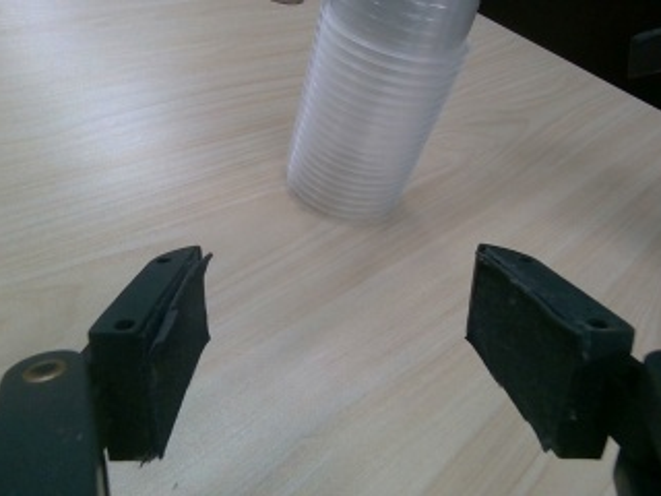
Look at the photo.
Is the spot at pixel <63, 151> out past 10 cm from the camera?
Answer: yes
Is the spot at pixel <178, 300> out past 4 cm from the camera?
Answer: yes
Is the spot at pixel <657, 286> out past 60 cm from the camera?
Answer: no
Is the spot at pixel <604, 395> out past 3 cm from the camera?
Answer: yes
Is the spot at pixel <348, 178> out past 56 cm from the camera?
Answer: no
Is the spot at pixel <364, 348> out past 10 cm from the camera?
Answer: yes
